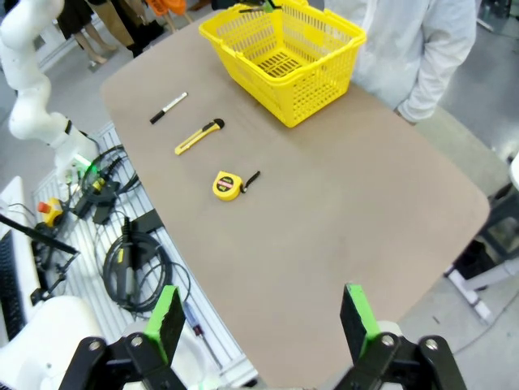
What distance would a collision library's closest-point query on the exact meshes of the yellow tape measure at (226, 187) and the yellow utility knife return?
approximately 131 mm

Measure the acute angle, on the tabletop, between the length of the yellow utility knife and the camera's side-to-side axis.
approximately 33 deg

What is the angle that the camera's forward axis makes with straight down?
approximately 29 deg

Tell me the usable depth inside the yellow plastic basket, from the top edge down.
approximately 183 mm

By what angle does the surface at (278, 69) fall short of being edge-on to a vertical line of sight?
approximately 90 deg

